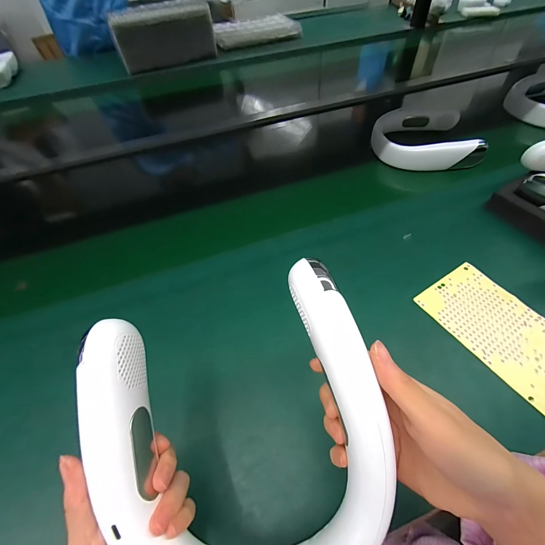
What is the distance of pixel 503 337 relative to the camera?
0.337m

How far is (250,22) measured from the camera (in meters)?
1.224

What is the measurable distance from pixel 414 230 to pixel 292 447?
0.385 meters

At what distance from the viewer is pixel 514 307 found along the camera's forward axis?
361 mm

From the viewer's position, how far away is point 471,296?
375mm

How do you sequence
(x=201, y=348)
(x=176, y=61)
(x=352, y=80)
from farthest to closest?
(x=352, y=80)
(x=176, y=61)
(x=201, y=348)

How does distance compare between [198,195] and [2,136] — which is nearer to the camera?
[2,136]

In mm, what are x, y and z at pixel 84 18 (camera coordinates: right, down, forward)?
(-716, -970, 1139)

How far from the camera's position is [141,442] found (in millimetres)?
200

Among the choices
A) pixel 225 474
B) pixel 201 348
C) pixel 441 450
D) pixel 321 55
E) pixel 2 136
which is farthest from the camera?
pixel 321 55

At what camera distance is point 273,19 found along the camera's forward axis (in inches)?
48.31

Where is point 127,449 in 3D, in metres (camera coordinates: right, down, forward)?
(-0.095, 0.117, 0.182)

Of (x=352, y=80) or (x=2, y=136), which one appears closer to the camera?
(x=2, y=136)

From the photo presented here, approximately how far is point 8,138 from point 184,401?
4.906 feet

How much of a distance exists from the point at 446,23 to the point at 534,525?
1.616m

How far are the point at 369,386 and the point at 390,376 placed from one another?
0.046 feet

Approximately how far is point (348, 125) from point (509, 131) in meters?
1.163

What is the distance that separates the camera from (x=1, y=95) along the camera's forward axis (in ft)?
3.518

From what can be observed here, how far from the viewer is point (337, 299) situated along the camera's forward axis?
0.179 meters

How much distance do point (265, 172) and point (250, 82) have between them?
18.61 inches

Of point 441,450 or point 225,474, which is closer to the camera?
point 441,450

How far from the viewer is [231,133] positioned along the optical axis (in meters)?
1.580

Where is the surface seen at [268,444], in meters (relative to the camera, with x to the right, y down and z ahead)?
(-0.003, 0.181, 0.285)
